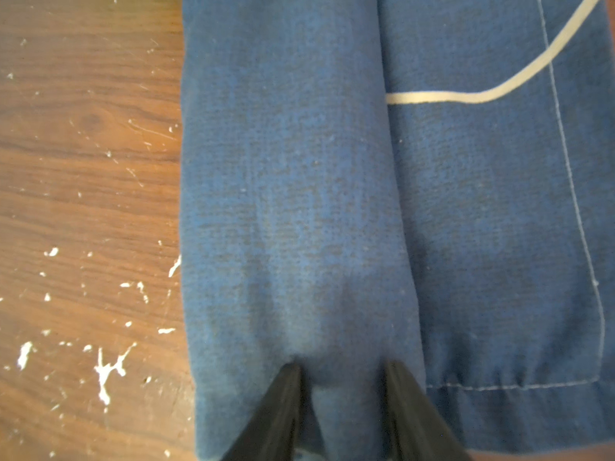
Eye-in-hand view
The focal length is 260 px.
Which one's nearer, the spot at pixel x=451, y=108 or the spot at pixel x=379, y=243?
The spot at pixel x=379, y=243 is the nearer one.
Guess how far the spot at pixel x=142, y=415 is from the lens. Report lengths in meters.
Maybe 0.143m.
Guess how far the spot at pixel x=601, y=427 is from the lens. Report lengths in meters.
0.091m, roughly.
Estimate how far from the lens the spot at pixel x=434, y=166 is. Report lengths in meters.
Its depth is about 0.113m.
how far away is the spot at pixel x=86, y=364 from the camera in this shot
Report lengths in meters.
The depth is 0.155m.
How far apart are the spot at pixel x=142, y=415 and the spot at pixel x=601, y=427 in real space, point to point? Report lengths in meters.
About 0.207m.
